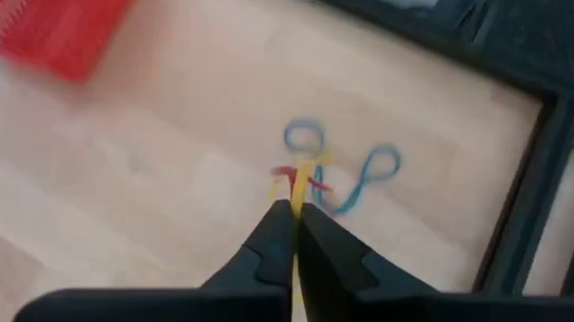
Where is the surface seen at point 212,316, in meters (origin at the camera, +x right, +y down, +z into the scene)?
(-0.007, 0.015, 0.035)

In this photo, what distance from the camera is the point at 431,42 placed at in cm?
29.3

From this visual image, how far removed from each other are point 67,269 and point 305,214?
24.3 cm

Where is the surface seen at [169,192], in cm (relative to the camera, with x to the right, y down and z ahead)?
(-9.2, 2.4, 27.0)

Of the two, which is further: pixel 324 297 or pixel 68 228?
pixel 68 228

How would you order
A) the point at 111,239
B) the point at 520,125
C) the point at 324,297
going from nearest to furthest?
the point at 324,297
the point at 111,239
the point at 520,125

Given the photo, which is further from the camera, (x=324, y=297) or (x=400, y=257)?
(x=400, y=257)

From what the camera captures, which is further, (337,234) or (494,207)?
(494,207)

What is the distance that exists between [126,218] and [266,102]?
143 mm

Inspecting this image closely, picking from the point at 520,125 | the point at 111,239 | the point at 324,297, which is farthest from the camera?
the point at 520,125

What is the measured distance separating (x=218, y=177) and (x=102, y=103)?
0.120 m

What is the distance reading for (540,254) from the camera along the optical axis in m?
0.254

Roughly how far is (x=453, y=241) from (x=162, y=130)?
0.783ft

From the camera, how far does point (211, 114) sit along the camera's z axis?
0.935 feet

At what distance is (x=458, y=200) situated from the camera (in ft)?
0.892

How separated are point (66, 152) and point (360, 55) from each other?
25.7 centimetres

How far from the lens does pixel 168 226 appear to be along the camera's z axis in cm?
26.4

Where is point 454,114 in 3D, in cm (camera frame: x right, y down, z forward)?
(13.3, -3.7, 28.8)

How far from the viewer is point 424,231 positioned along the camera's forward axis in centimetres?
26.6

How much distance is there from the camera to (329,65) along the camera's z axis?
29.6 centimetres

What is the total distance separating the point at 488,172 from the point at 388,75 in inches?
4.24

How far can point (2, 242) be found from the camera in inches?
10.14

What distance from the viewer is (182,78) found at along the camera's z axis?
11.49 inches
